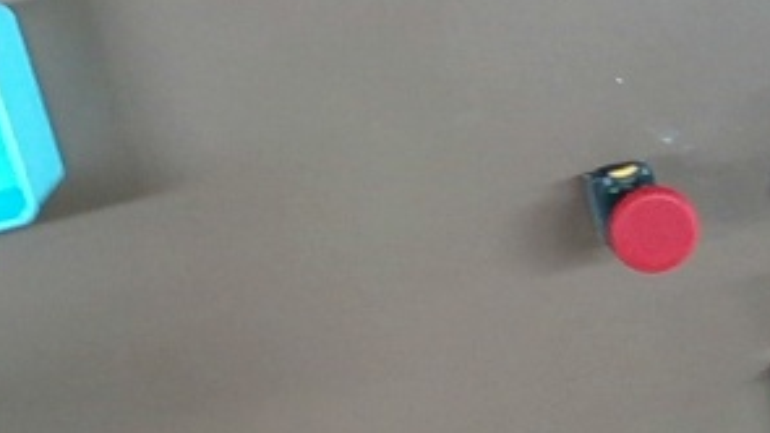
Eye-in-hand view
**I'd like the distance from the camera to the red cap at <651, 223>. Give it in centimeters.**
Roughly 44.3 centimeters from the viewpoint.

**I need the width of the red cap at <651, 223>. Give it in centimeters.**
Just about 3.9 centimeters.

